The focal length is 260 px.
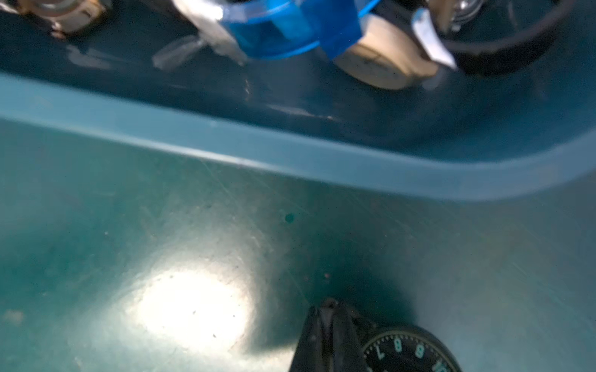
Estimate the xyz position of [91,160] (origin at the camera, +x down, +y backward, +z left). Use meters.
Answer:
(-0.009, -0.108, 0.081)

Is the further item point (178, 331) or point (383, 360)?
point (178, 331)

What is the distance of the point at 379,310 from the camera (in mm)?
107

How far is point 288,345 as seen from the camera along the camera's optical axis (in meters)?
0.11

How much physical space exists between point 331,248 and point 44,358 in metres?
0.12

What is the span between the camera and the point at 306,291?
4.24 inches

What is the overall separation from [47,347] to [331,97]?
0.483ft

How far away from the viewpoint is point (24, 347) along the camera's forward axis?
0.11 m

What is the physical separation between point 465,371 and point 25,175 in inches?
7.72

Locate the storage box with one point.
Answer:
(311,156)

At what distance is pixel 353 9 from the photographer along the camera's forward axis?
57 mm

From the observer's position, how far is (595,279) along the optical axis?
10.3 cm

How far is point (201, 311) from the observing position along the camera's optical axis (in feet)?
0.36

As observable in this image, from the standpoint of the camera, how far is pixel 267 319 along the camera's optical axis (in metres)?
0.11

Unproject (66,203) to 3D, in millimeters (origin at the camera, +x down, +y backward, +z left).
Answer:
(7, -109, 90)

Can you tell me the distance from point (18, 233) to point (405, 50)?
0.15 meters
